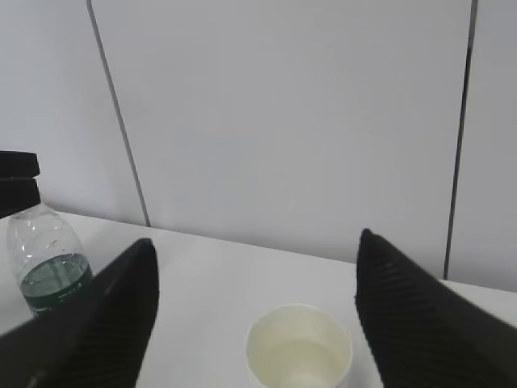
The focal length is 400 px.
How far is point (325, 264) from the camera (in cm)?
46.4
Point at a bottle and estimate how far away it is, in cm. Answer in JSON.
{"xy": [49, 263], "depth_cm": 33.2}
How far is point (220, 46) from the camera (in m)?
0.417
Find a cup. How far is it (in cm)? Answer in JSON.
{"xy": [299, 347], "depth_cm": 31.3}
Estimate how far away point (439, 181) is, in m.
0.392
